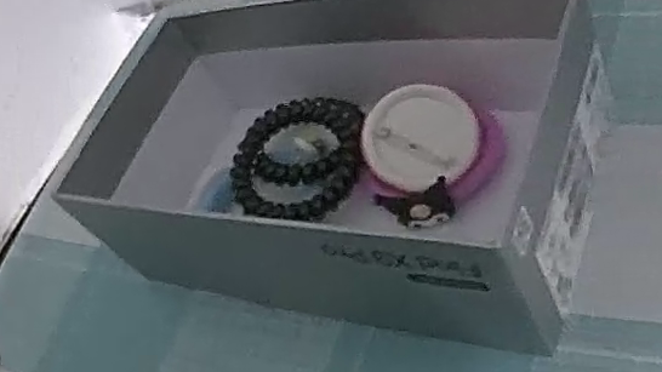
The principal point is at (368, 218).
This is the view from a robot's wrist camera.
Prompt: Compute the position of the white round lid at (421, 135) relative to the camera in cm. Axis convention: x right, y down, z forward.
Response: (1.0, -3.8, 25.6)

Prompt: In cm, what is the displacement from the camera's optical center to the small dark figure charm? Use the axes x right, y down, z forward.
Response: (1.3, -1.3, 25.4)

